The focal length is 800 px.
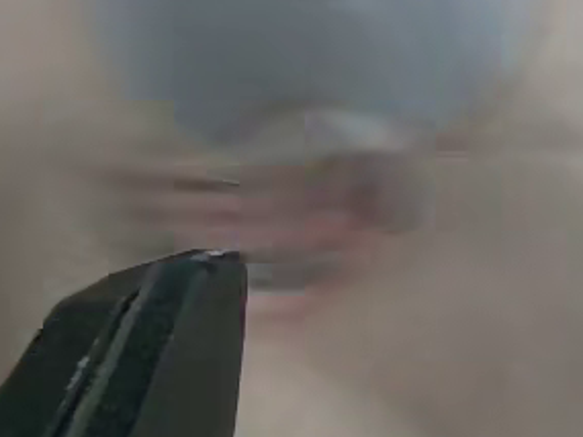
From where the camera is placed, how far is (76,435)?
63 mm

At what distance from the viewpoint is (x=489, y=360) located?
0.215 m

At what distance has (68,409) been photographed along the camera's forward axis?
0.214ft

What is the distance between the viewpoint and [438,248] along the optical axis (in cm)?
25.4

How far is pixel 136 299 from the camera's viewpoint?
0.078 m

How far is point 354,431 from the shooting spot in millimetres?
205

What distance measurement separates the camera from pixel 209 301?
0.084 m

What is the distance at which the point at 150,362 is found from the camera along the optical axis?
7.1cm
